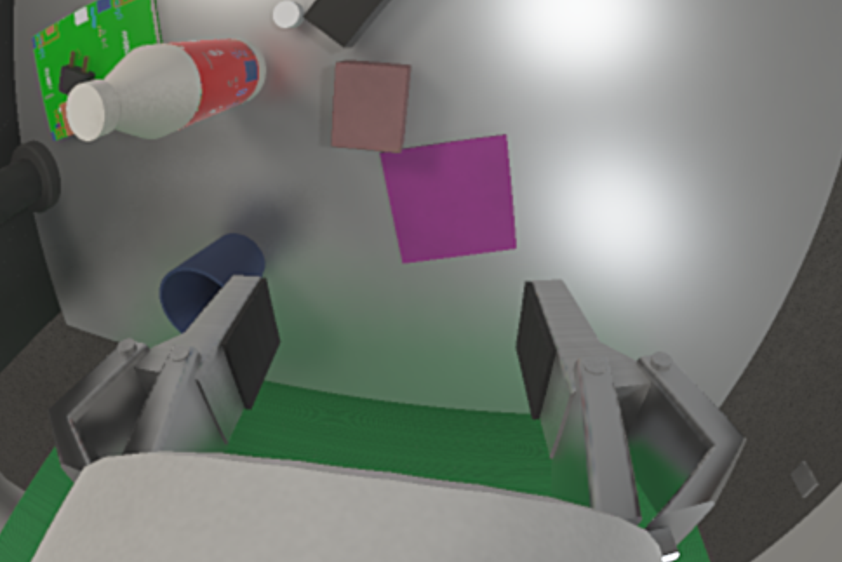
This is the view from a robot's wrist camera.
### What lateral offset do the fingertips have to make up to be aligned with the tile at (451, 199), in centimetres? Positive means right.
3

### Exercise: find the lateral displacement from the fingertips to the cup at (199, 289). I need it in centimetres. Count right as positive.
-22

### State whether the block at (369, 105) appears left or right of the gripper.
left

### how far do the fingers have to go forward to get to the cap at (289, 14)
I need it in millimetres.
248

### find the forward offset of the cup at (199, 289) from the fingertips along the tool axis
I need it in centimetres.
22

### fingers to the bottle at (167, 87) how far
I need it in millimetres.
194

